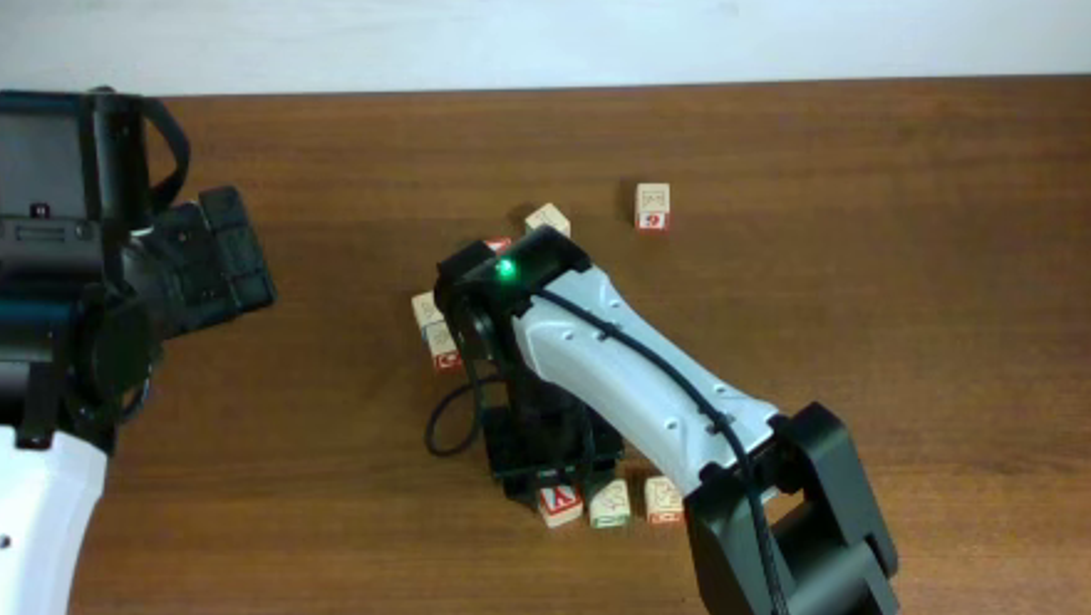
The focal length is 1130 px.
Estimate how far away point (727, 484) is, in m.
0.563
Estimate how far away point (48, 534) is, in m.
0.422
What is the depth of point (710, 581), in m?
0.608
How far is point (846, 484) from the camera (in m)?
0.579
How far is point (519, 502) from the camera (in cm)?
85.8
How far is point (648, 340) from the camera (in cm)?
63.9
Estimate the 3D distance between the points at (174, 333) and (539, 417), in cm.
27.1
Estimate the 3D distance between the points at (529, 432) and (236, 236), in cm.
26.9
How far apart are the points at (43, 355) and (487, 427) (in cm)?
46.1
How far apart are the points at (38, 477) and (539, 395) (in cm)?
40.4
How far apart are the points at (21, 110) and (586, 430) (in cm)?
46.4
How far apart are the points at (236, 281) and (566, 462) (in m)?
0.297
